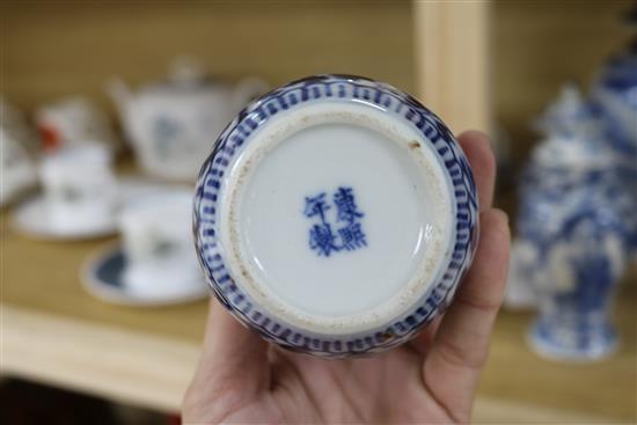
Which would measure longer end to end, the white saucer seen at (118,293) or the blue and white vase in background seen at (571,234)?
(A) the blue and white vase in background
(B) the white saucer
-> A
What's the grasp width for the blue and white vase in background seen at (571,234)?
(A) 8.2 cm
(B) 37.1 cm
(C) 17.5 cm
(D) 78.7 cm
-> A
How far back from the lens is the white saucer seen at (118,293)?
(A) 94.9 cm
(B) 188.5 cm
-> A
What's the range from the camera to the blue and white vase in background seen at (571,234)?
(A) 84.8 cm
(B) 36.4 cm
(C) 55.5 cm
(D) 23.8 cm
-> A
